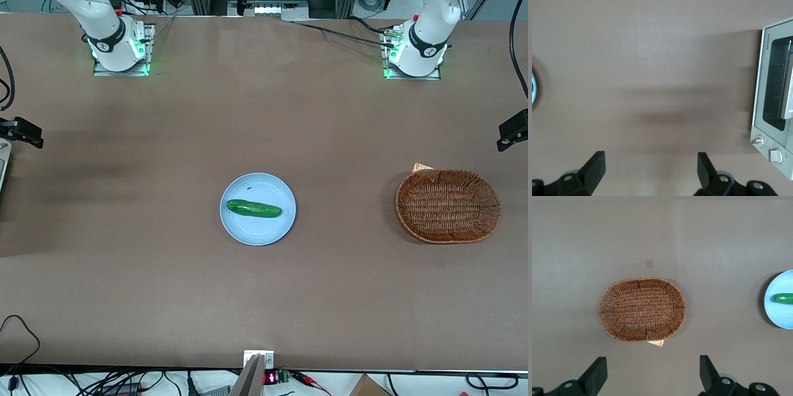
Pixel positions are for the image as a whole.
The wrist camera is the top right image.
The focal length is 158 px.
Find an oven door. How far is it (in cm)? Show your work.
Pixel: (776, 95)
Endpoints: (772, 26), (772, 138)
Span in the image = 138 - 26 = 112 px
Physical span ~ 29.5 cm
Depth = focal length * physical span / span in the image = 158 * 29.5 / 112 = 41.6 cm
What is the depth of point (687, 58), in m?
0.49
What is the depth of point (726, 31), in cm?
47.2
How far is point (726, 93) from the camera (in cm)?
51.6
